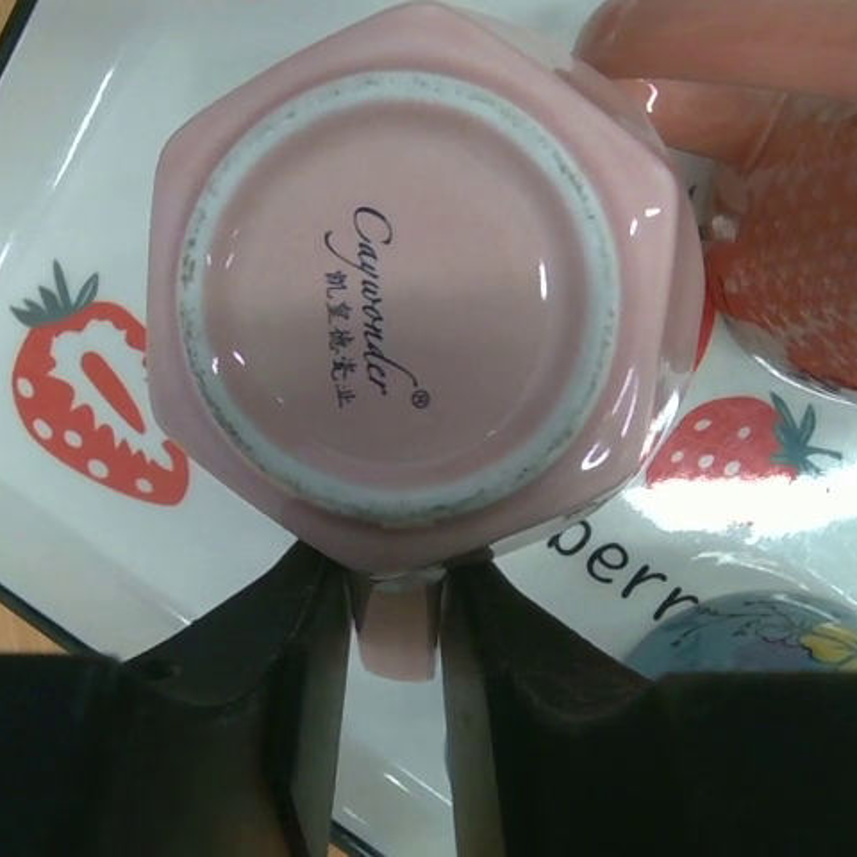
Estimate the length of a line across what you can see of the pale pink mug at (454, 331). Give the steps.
Real span ~ 6.4 cm
Endpoints: (241, 86), (603, 502)
Apparent span = sqrt((603 - 241)**2 + (502 - 86)**2) = 551 px
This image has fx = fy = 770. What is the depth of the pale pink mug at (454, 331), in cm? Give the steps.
Distance = focal length * real span / apparent span = 770 * 6.4 / 551 = 8.9 cm
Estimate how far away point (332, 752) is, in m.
0.117
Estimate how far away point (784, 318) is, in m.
0.148
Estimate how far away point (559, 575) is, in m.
0.199
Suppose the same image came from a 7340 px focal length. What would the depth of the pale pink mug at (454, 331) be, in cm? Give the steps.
Distance = focal length * real span / apparent span = 7340 * 6.4 / 551 = 85.3 cm
